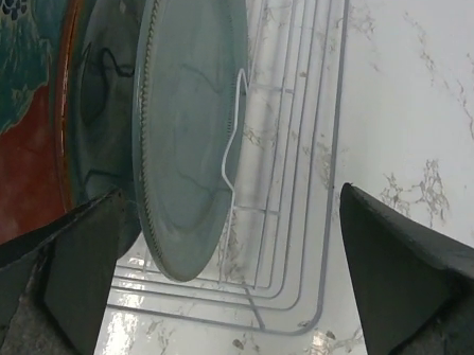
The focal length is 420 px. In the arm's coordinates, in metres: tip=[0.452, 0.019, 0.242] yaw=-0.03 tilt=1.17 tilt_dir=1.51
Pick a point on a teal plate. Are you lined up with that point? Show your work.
Teal plate: pixel (100, 34)
Where the gripper would land if lowered straight down: (215, 233)
Error right in the picture ≈ -0.059 m
Error up in the picture ≈ 0.080 m
Picture right, in the arm's axes = (cos(yaw), sin(yaw)) = (cos(-0.03), sin(-0.03)) = (1.000, -0.030)
Picture up, in the arm's axes = (-sin(yaw), cos(yaw)) = (0.030, 1.000)
Move = error right × picture right + error up × picture up = -0.059 × (1.000, -0.030) + 0.080 × (0.030, 1.000) = (-0.057, 0.082) m
New position = tip + move = (0.452, 0.019) + (-0.057, 0.082) = (0.395, 0.101) m
Length of the move = √((-0.057)² + 0.082²) = 0.100 m
Lined up (within 0.02 m)? 0.100 ≥ 0.02, so no
